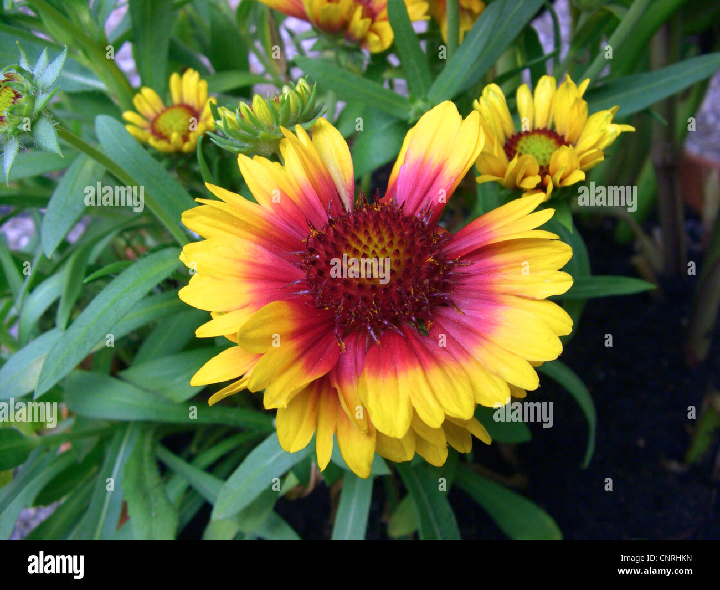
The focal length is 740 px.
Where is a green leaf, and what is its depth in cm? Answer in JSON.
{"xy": [149, 405], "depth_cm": 19.3}
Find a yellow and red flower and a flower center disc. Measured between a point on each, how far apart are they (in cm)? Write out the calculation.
Yellow and red flower: at (370, 321), depth ≈ 14.9 cm
Flower center disc: at (377, 268), depth ≈ 14.7 cm
Difference in the image plane ≈ 1.1 cm
Depth difference = 14.9 − 14.7 = 0.2 cm
Straight-line distance = √(difference in the image plane² + depth difference²) = √(1.1² + 0.2²) = 1.1 cm
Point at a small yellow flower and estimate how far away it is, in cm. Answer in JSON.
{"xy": [542, 136], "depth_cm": 16.8}
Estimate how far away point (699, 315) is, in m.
0.260
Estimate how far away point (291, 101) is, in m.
0.154
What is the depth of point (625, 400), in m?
0.264
